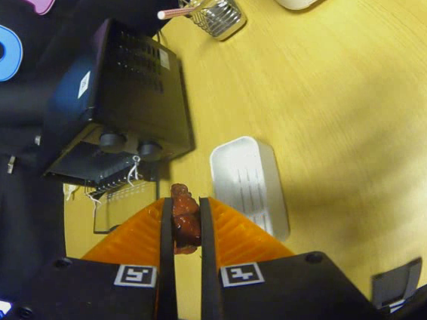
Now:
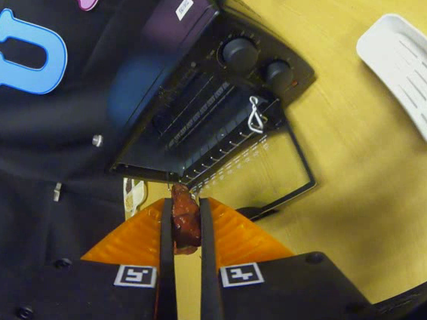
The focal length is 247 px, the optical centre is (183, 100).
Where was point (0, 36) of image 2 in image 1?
out of view
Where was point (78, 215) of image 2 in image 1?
[28, 188]
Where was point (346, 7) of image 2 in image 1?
[245, 89]
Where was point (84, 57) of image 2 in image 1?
[38, 53]
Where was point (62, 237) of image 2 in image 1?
[13, 207]
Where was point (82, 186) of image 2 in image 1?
[32, 161]
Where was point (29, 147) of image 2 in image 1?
out of view
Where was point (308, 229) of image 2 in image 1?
hidden
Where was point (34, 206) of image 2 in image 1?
out of view
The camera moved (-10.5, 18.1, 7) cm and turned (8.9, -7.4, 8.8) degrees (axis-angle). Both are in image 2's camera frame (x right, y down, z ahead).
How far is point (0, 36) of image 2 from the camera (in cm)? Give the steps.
In image 1: out of view, so can't triangulate
Depth ≈ 65.0 cm
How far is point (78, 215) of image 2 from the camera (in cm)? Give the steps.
In image 1: (28, 188)
Lens distortion: too large to triangulate
Depth ≈ 92.9 cm
